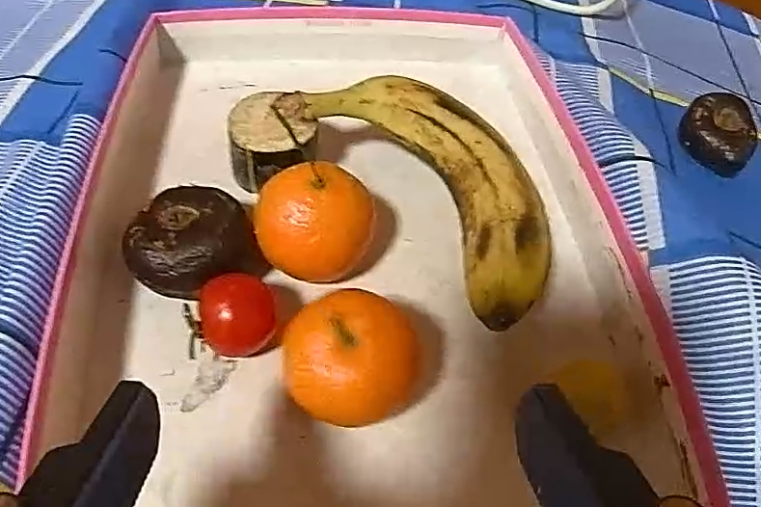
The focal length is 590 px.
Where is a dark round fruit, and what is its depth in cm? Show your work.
Pixel: (184, 240)
Edges: (125, 263), (250, 220)
Size in pixels = √((250 - 125)² + (263 - 220)²) = 132 px
True size ≈ 4.4 cm
Distance = focal length · true size / size in pixels = 590 · 4.4 / 132 = 19.7 cm
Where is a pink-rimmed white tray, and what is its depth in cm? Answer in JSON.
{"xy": [573, 146], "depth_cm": 22.4}
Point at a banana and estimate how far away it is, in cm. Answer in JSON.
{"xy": [457, 166], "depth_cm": 21.6}
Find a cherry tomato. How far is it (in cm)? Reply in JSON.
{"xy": [237, 315], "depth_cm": 16.9}
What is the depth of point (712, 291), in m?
0.194
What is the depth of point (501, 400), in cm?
17.7
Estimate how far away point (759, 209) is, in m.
0.259
